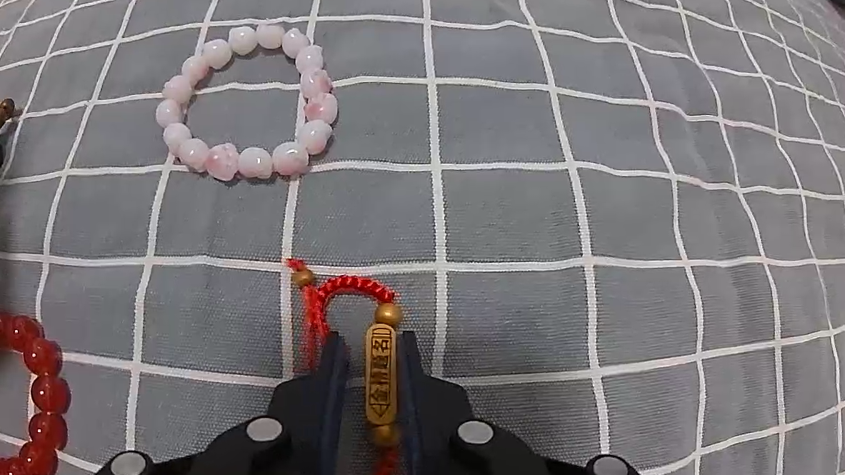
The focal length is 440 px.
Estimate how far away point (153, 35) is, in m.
0.17
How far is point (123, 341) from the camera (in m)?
0.12
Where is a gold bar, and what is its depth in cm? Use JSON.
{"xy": [381, 371], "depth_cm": 11.7}
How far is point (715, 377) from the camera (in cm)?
11.8
